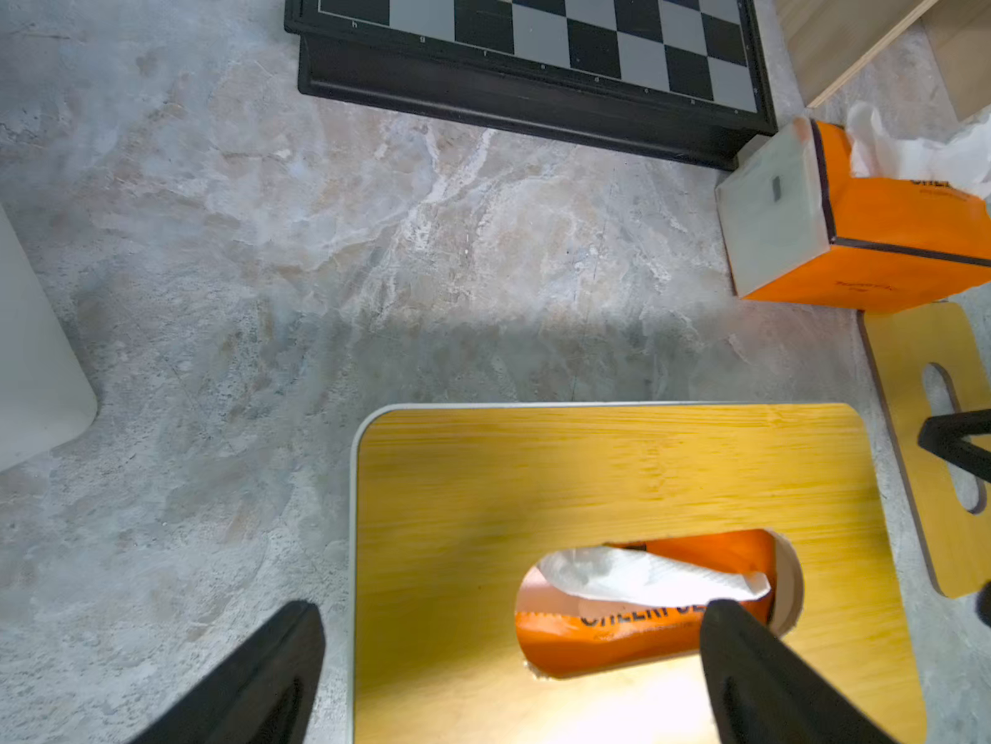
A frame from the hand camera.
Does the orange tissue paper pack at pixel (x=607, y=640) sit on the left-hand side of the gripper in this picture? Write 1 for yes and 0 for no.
0
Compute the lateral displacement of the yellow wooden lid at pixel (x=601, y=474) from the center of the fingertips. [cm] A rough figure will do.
Best guess: 3cm right.
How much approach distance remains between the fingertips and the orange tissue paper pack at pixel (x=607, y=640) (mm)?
Something like 32mm.
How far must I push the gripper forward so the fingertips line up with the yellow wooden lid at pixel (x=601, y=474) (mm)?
Around 65mm forward.
